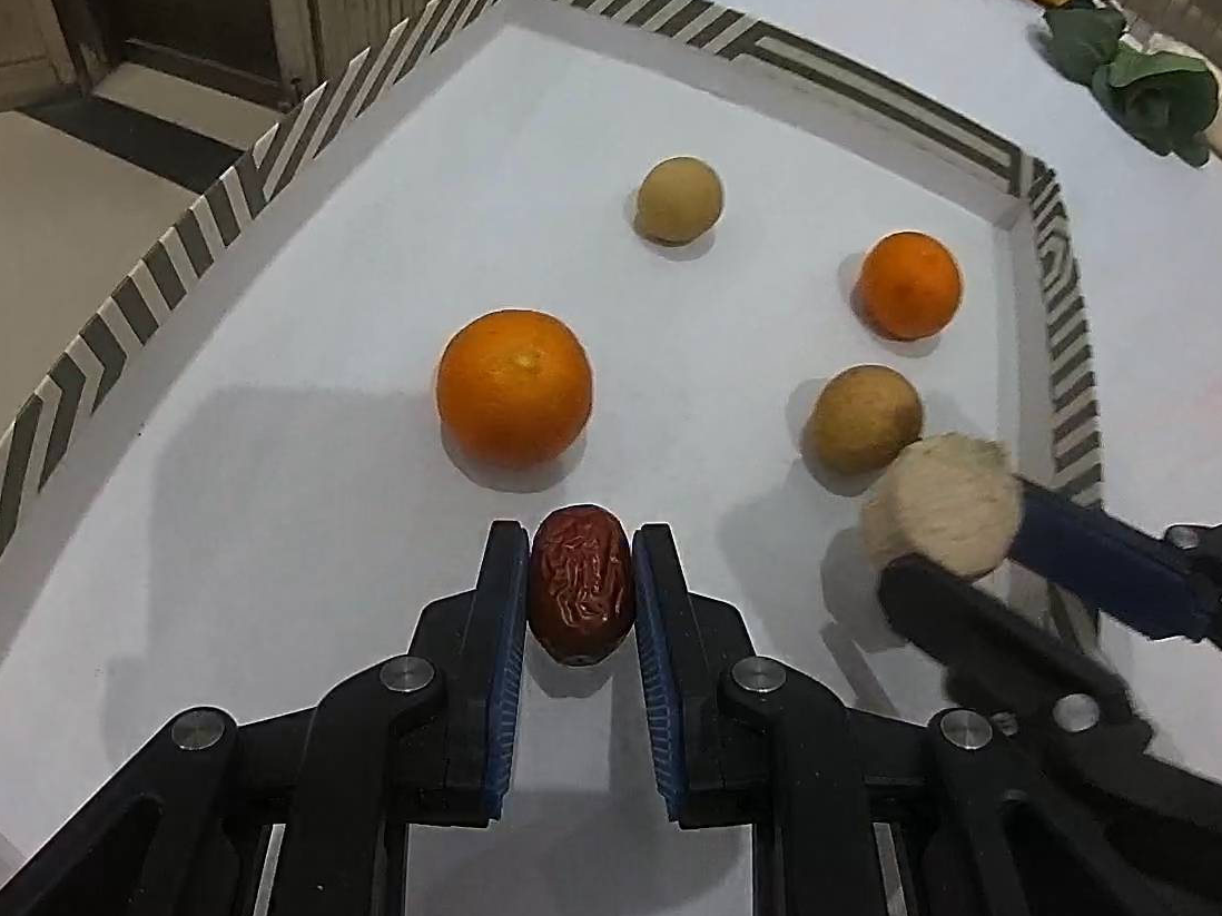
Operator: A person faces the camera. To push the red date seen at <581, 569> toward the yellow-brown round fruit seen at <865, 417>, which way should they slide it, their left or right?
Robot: left
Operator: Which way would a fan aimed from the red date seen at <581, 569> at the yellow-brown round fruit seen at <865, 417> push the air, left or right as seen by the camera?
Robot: right
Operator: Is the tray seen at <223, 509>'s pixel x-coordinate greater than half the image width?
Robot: no
